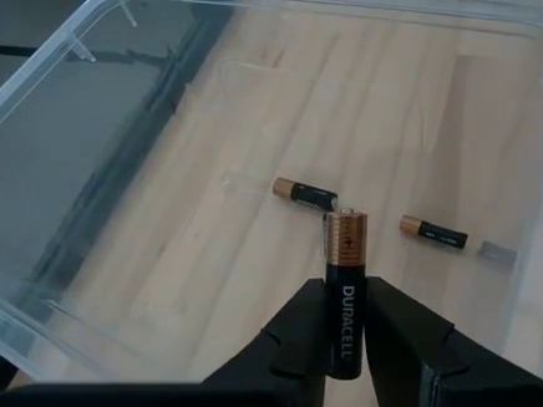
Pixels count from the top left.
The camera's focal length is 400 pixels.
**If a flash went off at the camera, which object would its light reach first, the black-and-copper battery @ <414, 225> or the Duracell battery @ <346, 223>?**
The Duracell battery

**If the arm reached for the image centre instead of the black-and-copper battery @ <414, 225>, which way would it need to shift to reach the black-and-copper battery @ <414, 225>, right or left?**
Right

